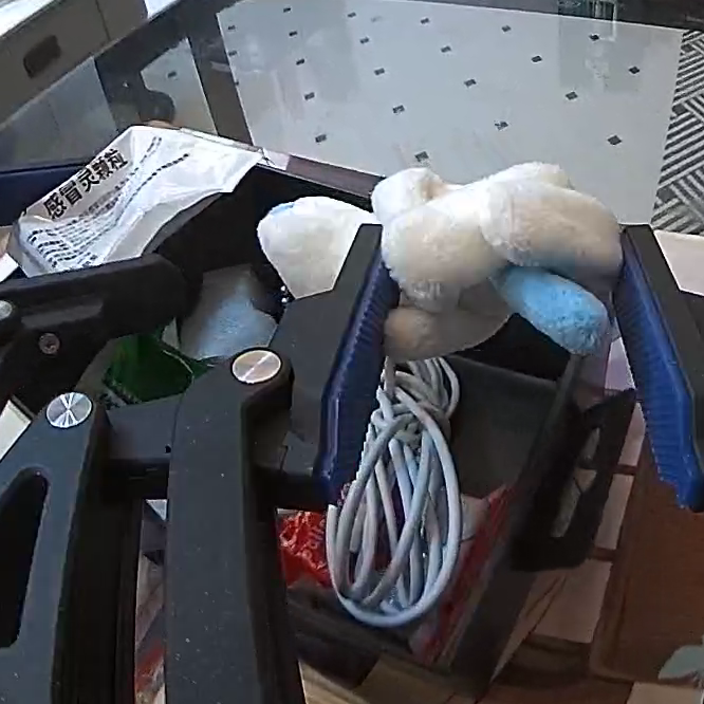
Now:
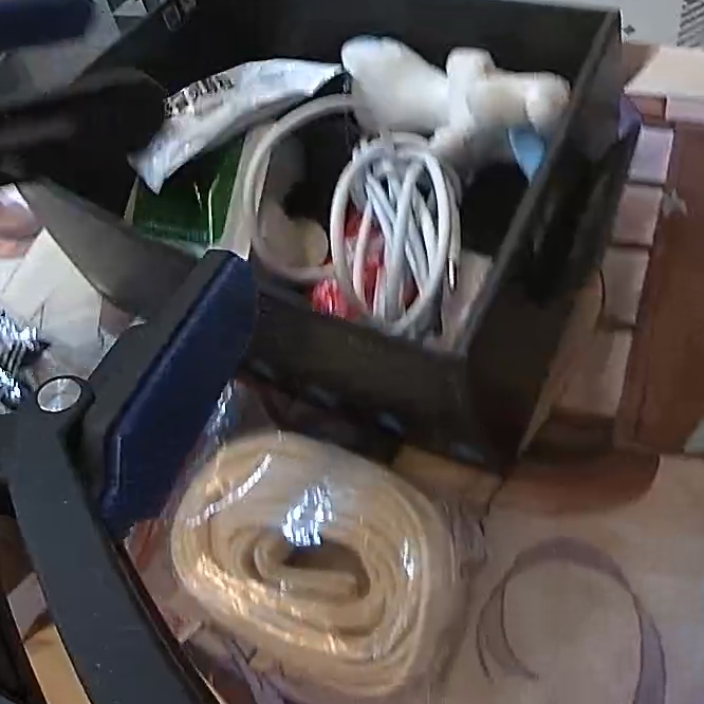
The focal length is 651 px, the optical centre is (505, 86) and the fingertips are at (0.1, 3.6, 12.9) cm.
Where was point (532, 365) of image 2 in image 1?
[512, 606]
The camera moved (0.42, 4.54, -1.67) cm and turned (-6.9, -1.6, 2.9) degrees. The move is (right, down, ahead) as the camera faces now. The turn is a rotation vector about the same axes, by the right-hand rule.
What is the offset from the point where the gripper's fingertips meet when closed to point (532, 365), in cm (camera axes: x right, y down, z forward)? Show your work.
Match in image 1: (512, 606)
Lens distortion: too large to triangulate
Depth ≈ 15.5 cm
Right of the camera ≈ 0.7 cm
Down from the camera ≈ 7.1 cm
From the fingertips = (right, down, depth) − fingertips = (0.7, 7.1, 15.5) − (0.1, 3.6, 12.9) = (0.6, 3.5, 2.6) cm
Between the fingers? no
